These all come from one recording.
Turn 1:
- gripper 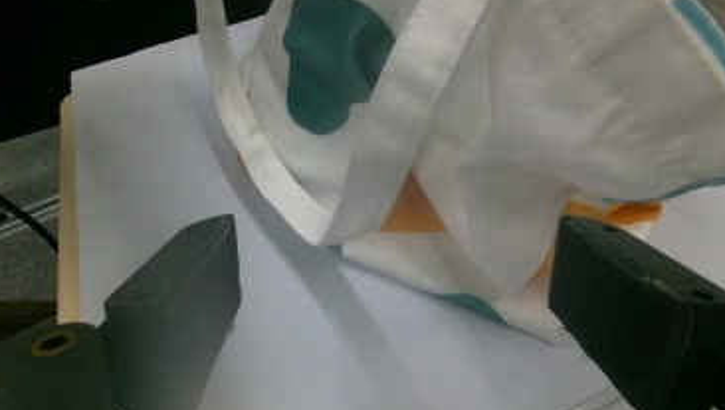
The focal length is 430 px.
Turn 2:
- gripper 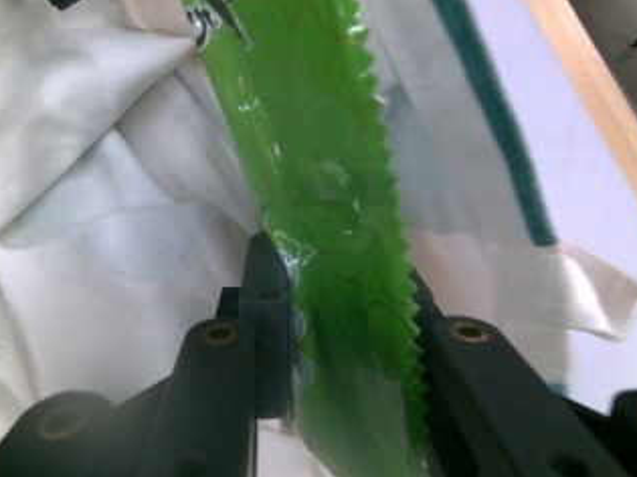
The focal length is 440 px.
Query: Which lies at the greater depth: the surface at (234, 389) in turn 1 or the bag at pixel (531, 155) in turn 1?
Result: surface at (234, 389) in turn 1
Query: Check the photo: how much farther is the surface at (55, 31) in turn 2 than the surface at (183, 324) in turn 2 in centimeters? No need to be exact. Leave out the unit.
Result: 5
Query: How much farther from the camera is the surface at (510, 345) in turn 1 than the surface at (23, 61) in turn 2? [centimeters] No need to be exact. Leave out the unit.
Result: 4
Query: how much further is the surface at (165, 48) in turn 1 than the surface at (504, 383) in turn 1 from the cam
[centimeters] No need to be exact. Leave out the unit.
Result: 24
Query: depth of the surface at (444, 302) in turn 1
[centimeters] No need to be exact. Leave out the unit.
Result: 25
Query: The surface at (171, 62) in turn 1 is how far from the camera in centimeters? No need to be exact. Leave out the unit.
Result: 44
